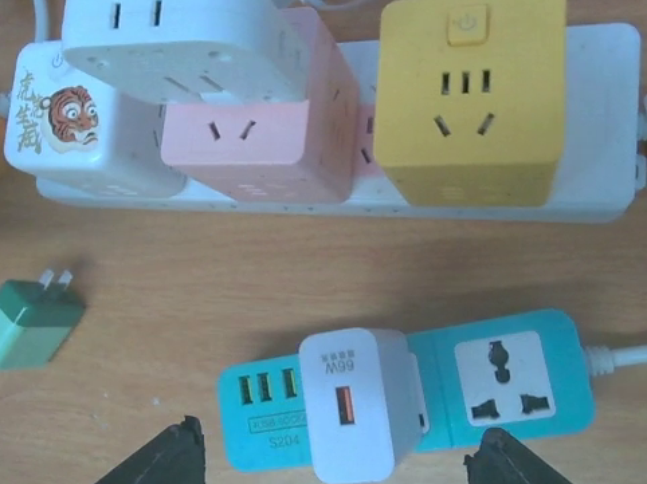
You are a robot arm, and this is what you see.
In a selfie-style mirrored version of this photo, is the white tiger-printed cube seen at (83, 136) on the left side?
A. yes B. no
B
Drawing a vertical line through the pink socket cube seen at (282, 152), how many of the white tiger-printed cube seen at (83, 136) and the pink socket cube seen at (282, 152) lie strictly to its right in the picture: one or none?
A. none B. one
A
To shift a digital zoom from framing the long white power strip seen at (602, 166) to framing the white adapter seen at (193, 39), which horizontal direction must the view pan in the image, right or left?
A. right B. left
B
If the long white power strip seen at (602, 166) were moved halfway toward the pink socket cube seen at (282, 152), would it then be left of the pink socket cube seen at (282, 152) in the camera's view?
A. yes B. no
B
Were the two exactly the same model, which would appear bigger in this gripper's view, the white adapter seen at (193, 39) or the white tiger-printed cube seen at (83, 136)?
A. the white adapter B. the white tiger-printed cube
A
